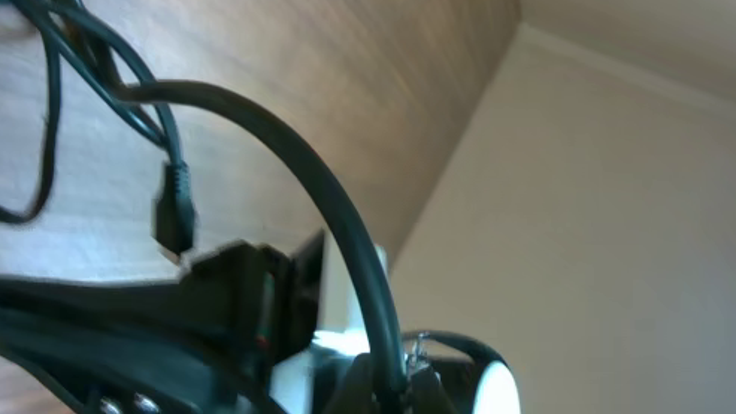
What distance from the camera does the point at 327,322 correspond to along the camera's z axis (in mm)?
153

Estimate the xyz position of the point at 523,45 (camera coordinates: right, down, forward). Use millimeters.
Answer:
(295, -305, 900)

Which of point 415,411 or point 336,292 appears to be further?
point 336,292

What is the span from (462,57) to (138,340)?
0.653 meters

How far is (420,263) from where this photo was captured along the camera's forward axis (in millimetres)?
946

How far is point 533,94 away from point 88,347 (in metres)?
0.874

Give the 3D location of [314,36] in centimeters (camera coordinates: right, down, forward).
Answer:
(-4.6, -14.7, 42.1)

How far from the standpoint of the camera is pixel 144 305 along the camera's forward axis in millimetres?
172

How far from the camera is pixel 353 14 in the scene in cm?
45.0

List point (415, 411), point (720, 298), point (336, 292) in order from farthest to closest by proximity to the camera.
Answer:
point (720, 298) > point (336, 292) > point (415, 411)

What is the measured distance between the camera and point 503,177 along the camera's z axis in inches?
35.57

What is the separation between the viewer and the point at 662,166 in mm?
817

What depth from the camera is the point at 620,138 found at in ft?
2.759

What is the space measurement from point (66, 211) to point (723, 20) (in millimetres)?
773

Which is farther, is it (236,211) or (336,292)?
(236,211)

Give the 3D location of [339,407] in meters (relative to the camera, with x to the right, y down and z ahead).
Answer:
(-0.004, 0.029, 0.070)

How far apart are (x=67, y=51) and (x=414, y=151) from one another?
549mm

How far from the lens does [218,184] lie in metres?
0.413

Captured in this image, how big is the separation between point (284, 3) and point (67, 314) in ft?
0.941

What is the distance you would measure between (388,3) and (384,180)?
0.881 feet

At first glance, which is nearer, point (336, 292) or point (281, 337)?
point (336, 292)

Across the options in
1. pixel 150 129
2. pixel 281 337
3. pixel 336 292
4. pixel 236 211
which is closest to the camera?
pixel 336 292

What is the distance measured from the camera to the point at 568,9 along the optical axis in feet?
2.520
